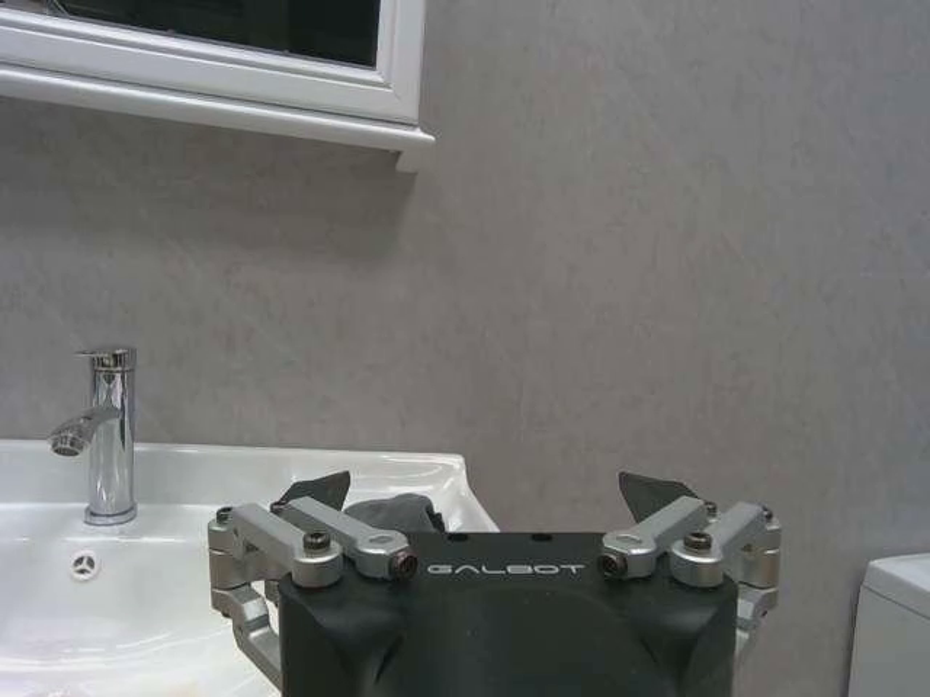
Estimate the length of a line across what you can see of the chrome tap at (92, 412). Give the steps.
Physical size ≈ 19.0 cm
Edge pixels: (92, 350), (92, 524)
Apparent size = 524 - 350 = 174 px
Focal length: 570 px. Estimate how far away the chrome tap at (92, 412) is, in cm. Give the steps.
Depth = focal length * physical size / apparent size = 570 * 19.0 / 174 = 62.2 cm
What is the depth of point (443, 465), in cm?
72.9
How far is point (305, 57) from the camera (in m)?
0.614
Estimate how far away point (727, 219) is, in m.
0.826
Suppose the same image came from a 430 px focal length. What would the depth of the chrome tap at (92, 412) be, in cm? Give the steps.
Depth = focal length * physical size / apparent size = 430 * 19.0 / 174 = 47.0 cm
